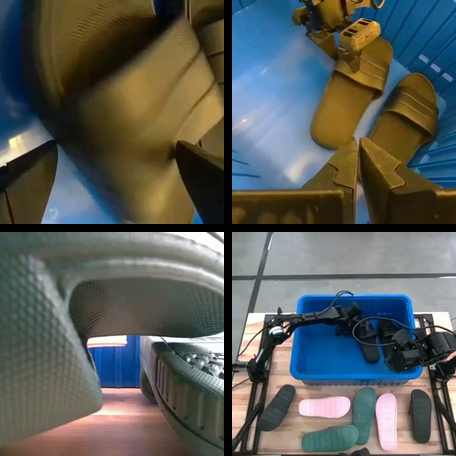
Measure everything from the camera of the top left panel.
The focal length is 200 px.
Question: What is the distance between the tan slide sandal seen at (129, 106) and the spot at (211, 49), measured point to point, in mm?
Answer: 112 mm

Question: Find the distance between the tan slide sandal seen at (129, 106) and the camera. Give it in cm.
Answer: 9.6 cm

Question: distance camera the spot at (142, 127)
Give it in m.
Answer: 0.103 m

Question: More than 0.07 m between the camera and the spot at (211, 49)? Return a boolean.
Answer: true

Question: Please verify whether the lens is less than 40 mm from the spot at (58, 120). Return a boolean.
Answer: false

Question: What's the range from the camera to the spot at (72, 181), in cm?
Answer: 16.1 cm

